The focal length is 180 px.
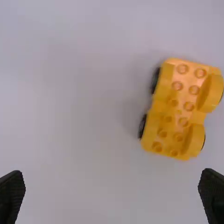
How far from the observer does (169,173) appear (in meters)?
0.209

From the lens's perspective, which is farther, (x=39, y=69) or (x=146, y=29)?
(x=39, y=69)

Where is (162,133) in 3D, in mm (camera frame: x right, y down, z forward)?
(47, 20, 172)

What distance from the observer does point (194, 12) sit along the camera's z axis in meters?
0.167

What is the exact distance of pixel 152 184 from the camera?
0.705 ft

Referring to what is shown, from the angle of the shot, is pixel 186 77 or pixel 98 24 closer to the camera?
pixel 186 77

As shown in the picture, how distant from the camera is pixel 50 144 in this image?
22.2 cm

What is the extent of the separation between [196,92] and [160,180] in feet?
0.370

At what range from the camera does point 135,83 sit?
0.189m

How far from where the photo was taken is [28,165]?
0.767ft

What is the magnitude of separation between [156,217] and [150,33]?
0.214 meters

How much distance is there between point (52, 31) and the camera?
0.620 feet

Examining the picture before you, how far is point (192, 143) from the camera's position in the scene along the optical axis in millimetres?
162

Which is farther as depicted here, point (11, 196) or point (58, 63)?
point (58, 63)

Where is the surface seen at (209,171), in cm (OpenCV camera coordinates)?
(4.7, 2.9, 8.6)

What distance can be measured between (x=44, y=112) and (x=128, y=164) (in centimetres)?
11.6

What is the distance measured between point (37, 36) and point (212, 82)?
0.177 meters
